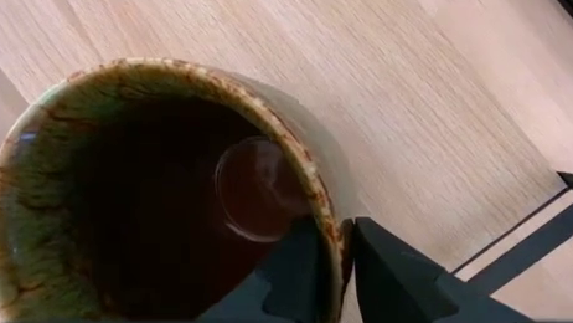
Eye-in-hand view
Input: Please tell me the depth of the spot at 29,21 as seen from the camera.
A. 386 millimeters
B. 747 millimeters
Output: A.
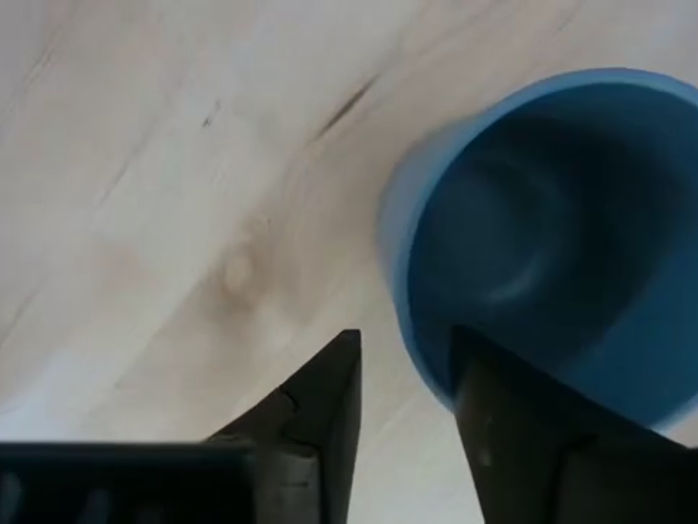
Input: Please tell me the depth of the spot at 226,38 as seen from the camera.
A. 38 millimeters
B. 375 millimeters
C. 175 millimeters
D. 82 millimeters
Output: C.
